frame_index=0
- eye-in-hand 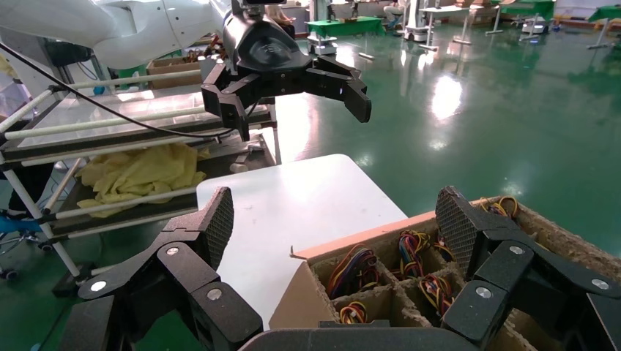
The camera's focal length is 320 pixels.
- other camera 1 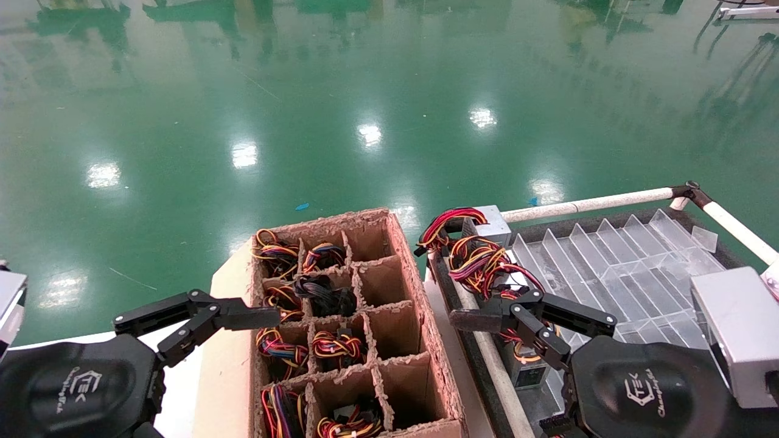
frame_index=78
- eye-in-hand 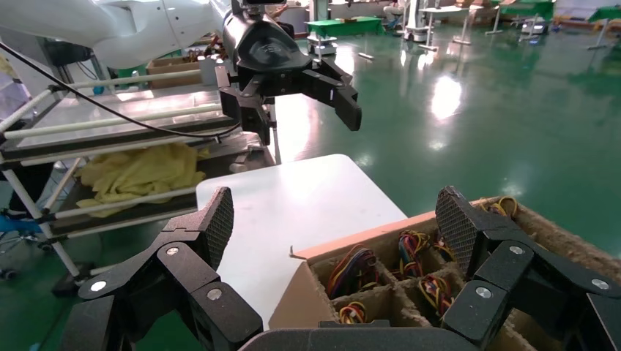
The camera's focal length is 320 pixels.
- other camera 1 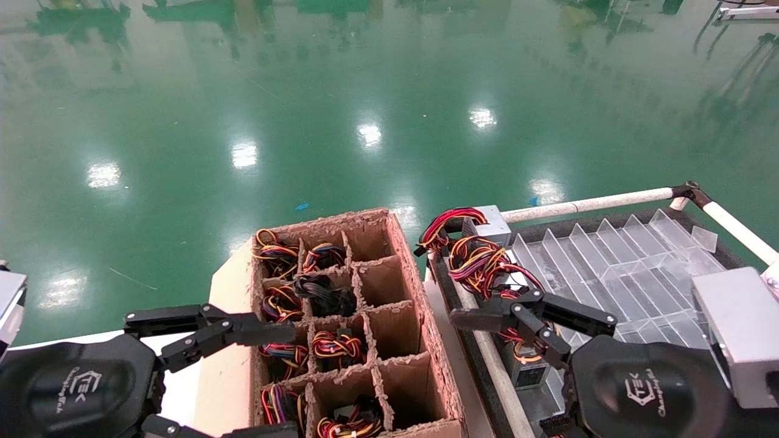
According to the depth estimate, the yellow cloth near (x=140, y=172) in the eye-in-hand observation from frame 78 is 1.41 m from the camera.
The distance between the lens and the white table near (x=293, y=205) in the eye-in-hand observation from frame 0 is 1.00 m.
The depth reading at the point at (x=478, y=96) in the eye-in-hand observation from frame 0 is 3.94 m.
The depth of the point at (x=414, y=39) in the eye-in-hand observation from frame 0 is 6.68 m.
